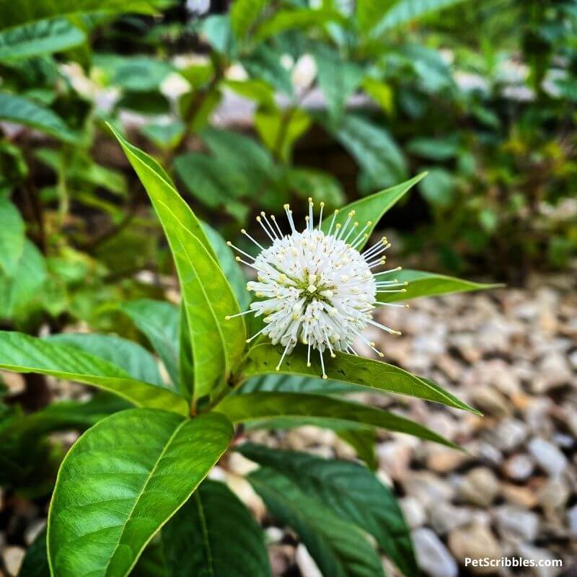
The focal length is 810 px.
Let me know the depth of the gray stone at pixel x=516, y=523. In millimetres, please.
397 mm

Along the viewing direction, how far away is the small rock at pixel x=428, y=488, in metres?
0.415 m

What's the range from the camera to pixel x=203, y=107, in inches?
16.7 in

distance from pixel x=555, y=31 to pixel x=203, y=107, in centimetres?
23.3 cm

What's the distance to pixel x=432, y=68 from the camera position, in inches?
18.5 in

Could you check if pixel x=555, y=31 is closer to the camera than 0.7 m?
yes

